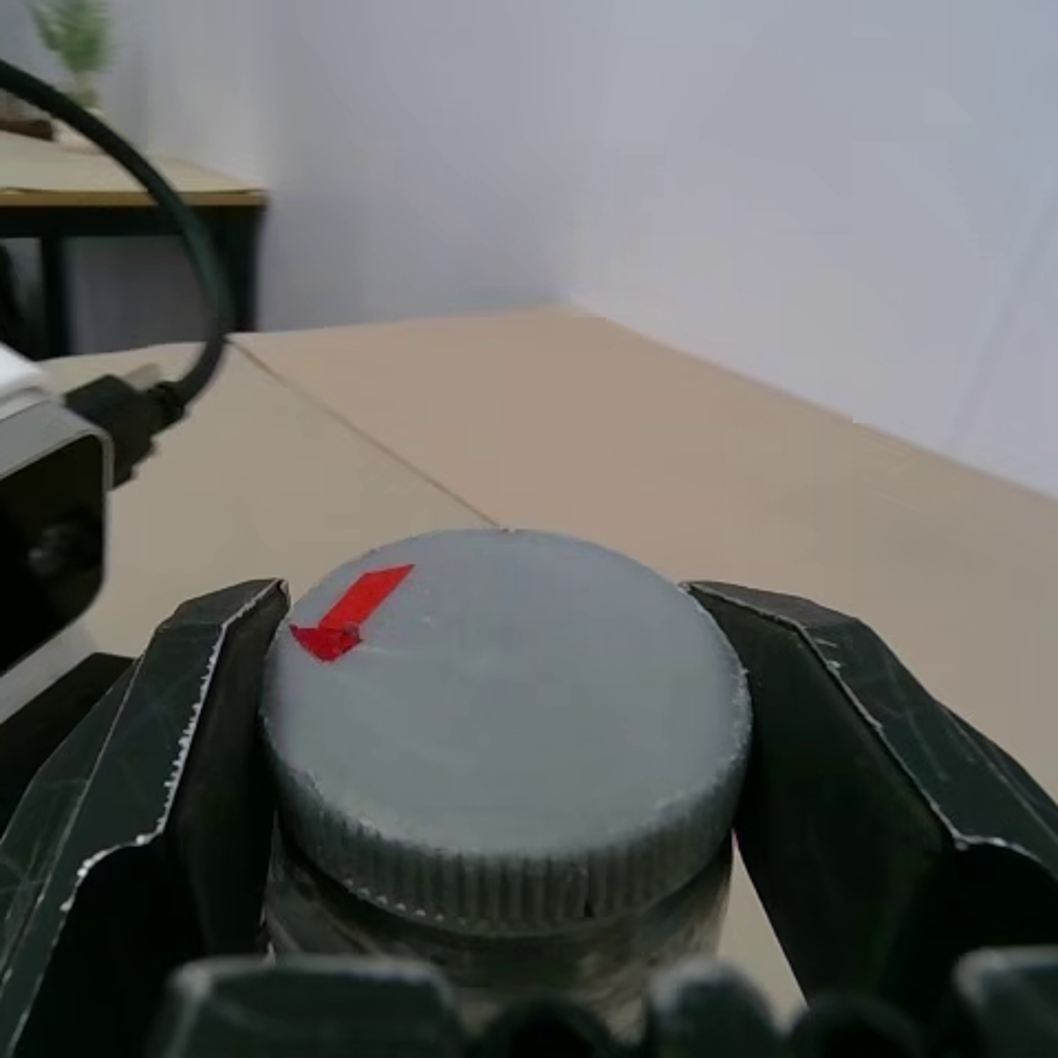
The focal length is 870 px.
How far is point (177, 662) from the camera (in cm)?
7.4
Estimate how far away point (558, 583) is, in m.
0.092
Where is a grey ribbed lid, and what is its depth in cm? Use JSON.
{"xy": [508, 715], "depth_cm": 7.7}
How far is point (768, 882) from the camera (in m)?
0.078
